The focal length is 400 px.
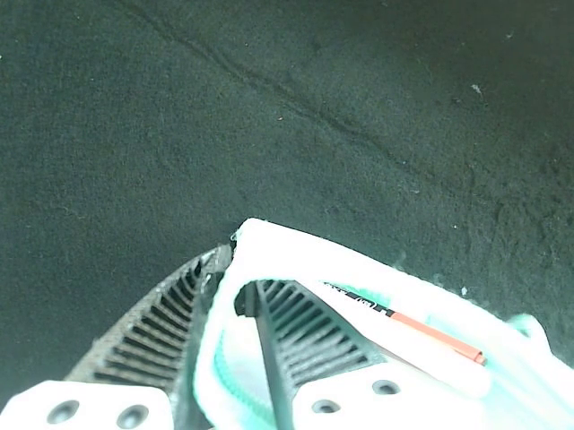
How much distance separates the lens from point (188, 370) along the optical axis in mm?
91

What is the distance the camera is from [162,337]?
0.307ft

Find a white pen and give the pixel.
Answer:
(430,341)

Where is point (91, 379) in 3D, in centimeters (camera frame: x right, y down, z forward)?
(-3.9, 3.3, 8.1)

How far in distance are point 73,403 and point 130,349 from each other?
18 millimetres

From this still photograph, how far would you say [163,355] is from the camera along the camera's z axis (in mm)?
89

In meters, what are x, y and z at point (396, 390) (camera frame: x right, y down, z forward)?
(0.021, 0.033, 0.077)

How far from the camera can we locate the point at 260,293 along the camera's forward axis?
11.3 cm

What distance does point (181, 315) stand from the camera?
10.2cm

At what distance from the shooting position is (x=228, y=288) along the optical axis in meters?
0.121

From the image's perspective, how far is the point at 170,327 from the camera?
0.319 ft

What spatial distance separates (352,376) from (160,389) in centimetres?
3.8

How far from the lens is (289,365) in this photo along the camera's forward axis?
0.087 m

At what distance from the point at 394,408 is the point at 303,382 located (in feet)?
0.062

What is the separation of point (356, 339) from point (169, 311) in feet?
0.154
